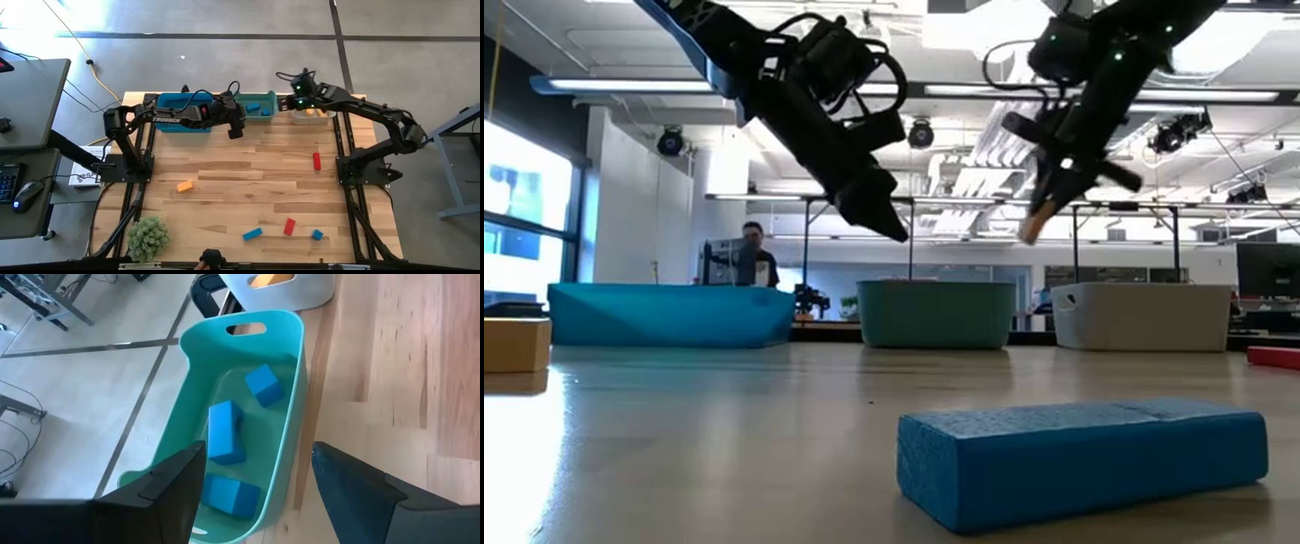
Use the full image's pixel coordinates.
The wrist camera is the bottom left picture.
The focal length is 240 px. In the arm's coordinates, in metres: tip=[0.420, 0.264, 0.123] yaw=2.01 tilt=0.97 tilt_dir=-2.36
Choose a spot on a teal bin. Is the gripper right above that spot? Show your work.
Teal bin: at (288, 424)
Spot straight below the gripper: (321, 502)
Offset right in the picture: about -0.001 m
Offset up in the picture: about 0.039 m
Picture right, in the arm's axes = (cos(yaw), sin(yaw)) = (cos(2.01), sin(2.01)) = (-0.425, 0.905)
Picture up, in the arm's axes = (-sin(yaw), cos(yaw)) = (-0.905, -0.425)
Move = offset right * picture right + offset up * picture up = -0.001 * (-0.425, 0.905) + 0.039 * (-0.905, -0.425) = (-0.035, -0.017) m
New position = tip + move = (0.420, 0.264) + (-0.035, -0.017) = (0.385, 0.247) m
Length of the move = sqrt((-0.035)^2 + (-0.017)^2) = 0.039 m
Lined up (within 0.02 m)? 0.039 >= 0.02, so no
